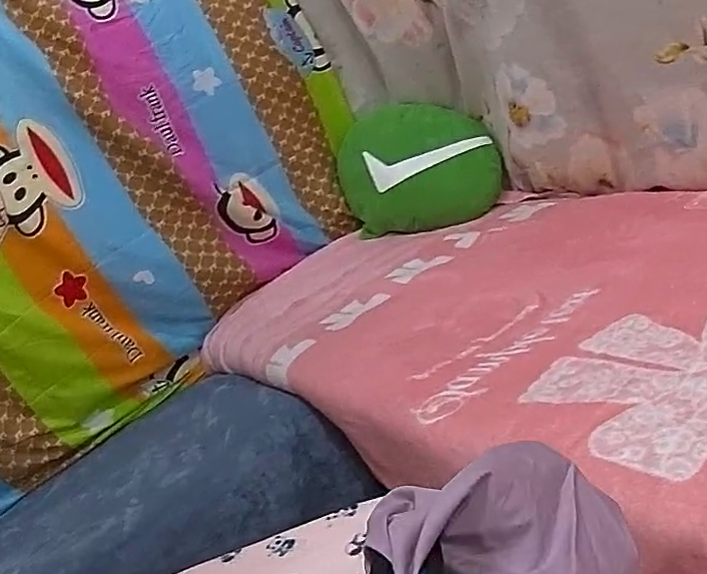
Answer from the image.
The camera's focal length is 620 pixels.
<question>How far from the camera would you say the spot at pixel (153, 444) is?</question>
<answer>Approximately 102.2 cm</answer>
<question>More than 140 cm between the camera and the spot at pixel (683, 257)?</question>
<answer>Nope</answer>
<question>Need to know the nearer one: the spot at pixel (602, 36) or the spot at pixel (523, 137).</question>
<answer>The spot at pixel (602, 36)</answer>
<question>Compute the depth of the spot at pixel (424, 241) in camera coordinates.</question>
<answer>Approximately 121.1 cm</answer>
